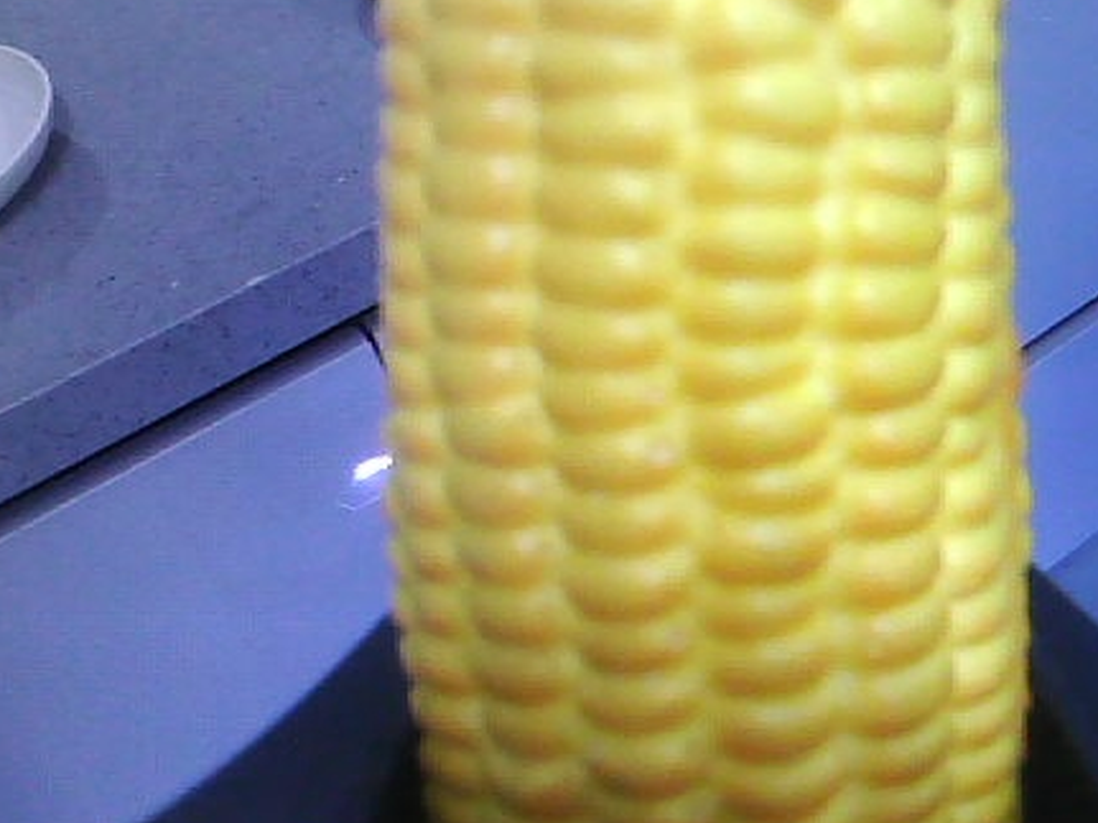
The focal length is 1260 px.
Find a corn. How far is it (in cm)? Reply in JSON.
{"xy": [709, 495], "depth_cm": 7.6}
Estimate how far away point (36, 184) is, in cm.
62.3
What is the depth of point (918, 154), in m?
0.078
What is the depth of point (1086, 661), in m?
0.091
